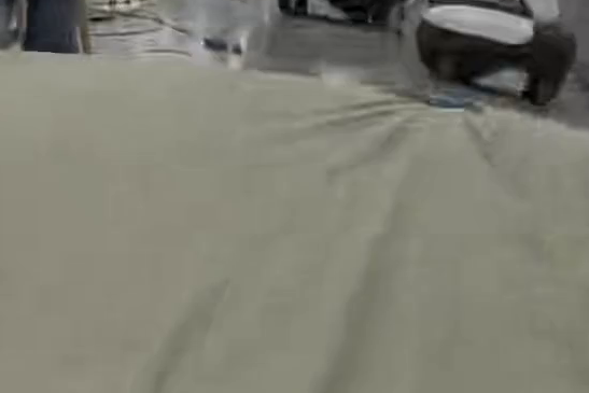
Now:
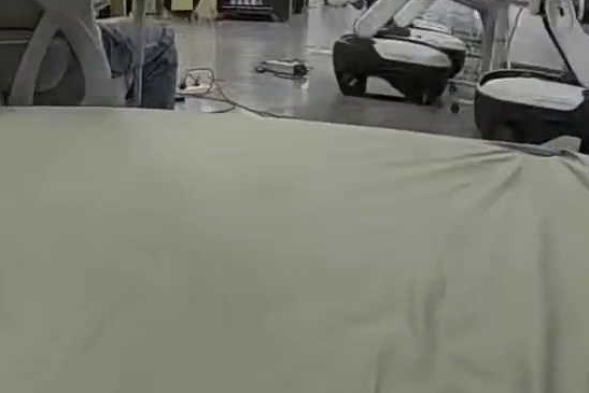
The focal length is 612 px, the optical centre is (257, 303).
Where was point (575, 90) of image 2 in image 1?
[525, 23]
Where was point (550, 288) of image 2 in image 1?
[366, 314]
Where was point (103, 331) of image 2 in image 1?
out of view
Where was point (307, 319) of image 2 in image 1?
[13, 367]
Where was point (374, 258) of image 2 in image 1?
[142, 268]
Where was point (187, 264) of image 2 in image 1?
out of view
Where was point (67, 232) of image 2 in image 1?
out of view
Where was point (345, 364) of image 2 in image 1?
out of view
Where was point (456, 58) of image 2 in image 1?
out of view
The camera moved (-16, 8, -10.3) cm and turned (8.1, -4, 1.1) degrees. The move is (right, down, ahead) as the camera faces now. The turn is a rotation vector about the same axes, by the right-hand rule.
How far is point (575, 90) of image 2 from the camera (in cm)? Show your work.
In image 1: (525, 23)
Lens distortion: too large to triangulate
Depth by eye ≈ 247.1 cm
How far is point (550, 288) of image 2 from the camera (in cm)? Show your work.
In image 1: (366, 314)
Lens distortion: too large to triangulate
Depth by eye ≈ 52.0 cm
